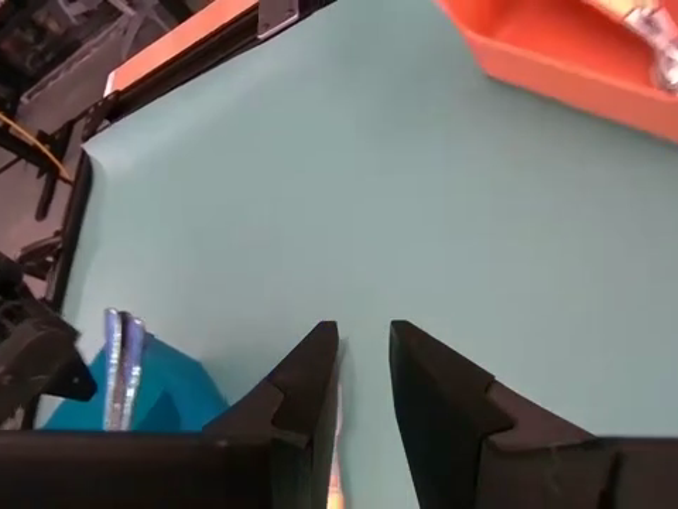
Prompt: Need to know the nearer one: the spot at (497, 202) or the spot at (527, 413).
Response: spot at (527, 413)

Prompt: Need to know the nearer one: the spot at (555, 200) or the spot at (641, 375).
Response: spot at (641, 375)

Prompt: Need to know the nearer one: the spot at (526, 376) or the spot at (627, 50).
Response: spot at (526, 376)

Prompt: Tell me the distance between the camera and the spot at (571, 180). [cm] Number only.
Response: 27.4

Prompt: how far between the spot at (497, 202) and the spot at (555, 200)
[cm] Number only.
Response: 3.3

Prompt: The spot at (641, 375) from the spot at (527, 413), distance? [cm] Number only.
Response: 19.6

